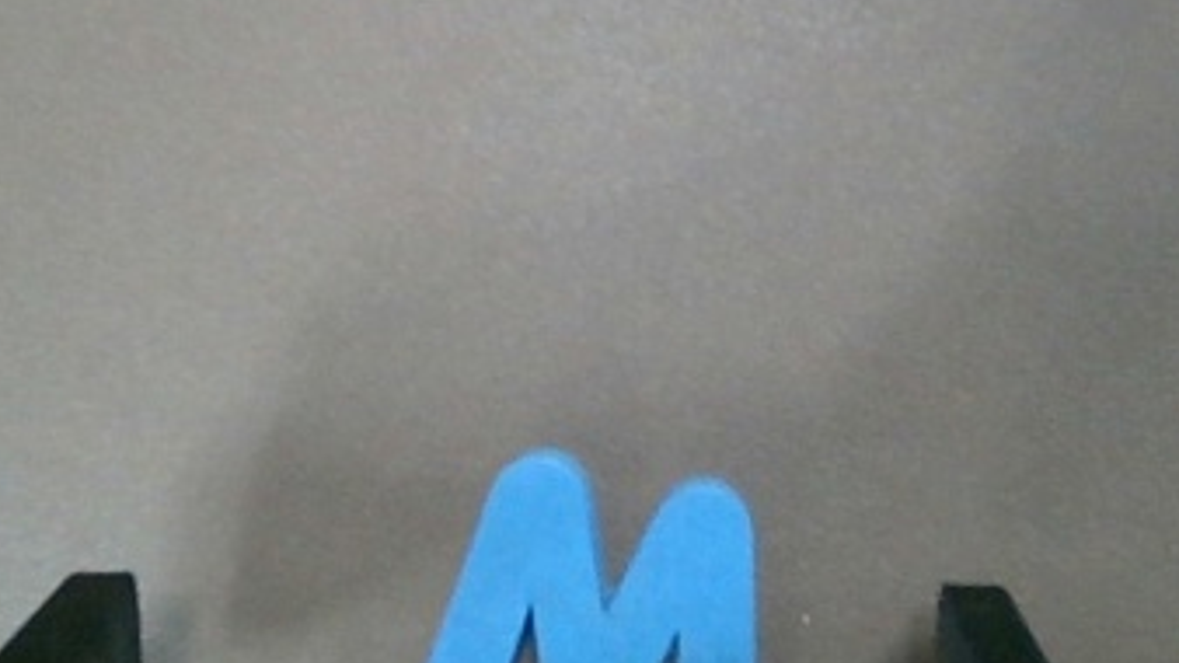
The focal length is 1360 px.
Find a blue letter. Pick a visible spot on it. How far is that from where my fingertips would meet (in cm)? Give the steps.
Where the fingertips would meet: pixel (540, 652), depth ≈ 16.4 cm
Blue letter: pixel (531, 563), depth ≈ 15.2 cm
Ahead = object depth - fingertip depth = 15.2 - 16.4 = -1.2 cm
Right of the fingertips ≈ 0.0 cm
Down from the fingertips ≈ -1.5 cm
Straight-line distance = √(ahead² + right² + down²) = √((-1.2)² + 0.0² + (-1.5)²) = 1.9 cm
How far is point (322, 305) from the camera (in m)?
0.164
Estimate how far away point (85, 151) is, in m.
0.168
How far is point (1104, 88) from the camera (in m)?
0.163
